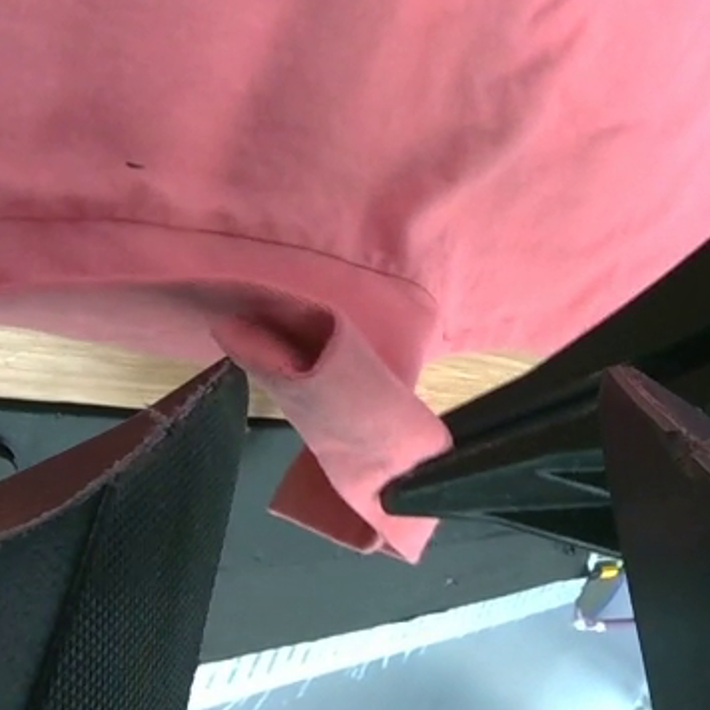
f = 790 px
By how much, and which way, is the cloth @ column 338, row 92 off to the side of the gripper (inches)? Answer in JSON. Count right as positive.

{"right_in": -1.3}

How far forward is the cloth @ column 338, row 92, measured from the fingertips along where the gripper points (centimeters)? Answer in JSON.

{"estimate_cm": 14.4}

